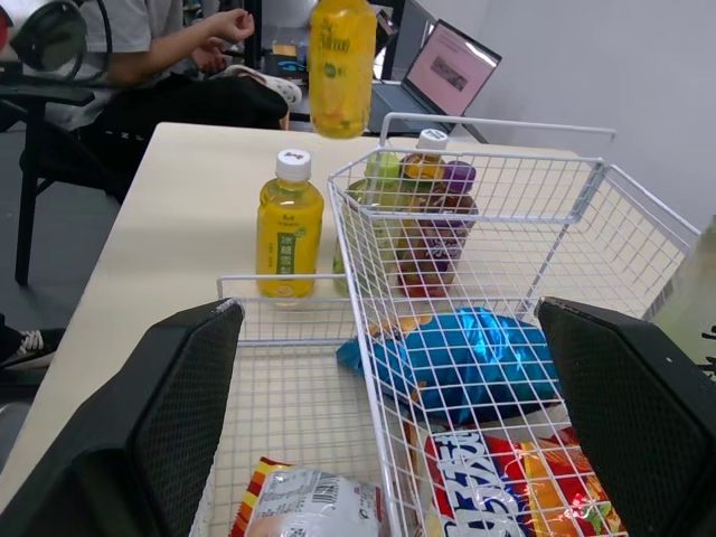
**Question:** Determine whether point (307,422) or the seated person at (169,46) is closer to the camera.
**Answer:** point (307,422)

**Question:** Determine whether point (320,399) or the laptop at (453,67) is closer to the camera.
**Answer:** point (320,399)

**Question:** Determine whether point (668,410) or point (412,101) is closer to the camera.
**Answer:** point (668,410)

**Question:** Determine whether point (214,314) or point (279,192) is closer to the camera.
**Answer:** point (214,314)

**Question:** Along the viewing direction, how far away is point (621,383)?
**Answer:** 7.2 centimetres

